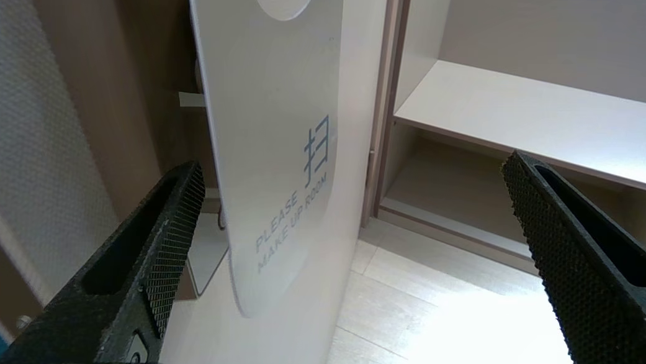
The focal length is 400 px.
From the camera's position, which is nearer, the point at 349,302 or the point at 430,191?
the point at 349,302

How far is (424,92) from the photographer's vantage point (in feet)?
3.998

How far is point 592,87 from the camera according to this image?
4.009 feet

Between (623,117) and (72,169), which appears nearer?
(72,169)

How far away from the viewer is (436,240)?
125.1 centimetres

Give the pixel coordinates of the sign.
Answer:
[270,143]

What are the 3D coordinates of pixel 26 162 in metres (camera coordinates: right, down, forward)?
(-0.076, -0.005, 0.102)

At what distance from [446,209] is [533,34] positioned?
1.937 ft

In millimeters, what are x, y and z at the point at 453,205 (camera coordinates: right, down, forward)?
(415, 76, 1285)

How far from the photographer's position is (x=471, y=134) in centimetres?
106.3

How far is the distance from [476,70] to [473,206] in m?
0.449

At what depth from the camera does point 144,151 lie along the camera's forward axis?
4.74 inches

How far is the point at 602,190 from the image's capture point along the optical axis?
4.323 ft

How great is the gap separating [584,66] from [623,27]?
133mm

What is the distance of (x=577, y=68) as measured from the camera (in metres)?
1.214

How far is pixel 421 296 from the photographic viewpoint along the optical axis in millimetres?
1111

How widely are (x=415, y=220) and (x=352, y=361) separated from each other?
471 mm

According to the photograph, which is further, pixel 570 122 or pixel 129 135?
pixel 570 122
